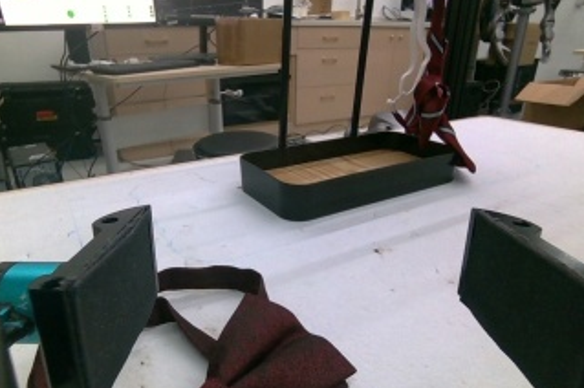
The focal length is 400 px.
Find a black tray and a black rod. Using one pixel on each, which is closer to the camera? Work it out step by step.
Black tray: pixel (315, 198), depth: about 30.3 cm
Black rod: pixel (356, 105), depth: about 42.5 cm
Compare the depths: 30.3 < 42.5
Closer to the camera: black tray
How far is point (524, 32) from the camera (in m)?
3.038
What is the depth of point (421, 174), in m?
0.356
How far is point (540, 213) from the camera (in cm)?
31.9
